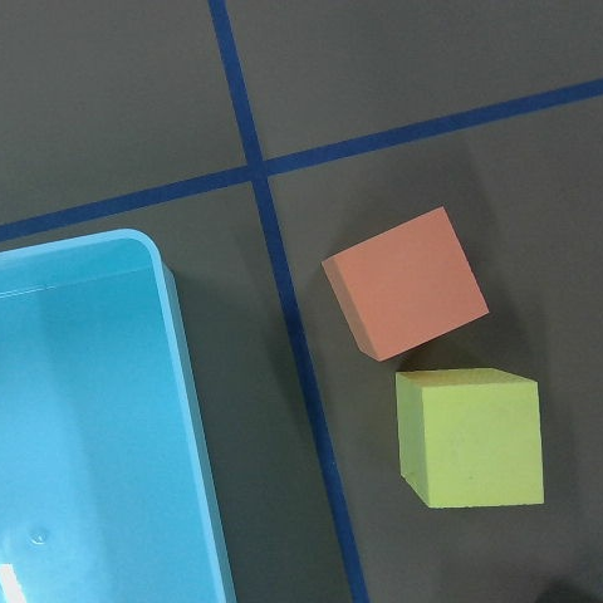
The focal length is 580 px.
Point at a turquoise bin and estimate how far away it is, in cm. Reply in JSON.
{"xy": [28, 459], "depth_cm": 36.9}
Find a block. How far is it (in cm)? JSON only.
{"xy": [405, 285], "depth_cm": 30.7}
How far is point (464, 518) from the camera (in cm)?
36.8
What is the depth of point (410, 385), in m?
0.335
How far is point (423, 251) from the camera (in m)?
0.306
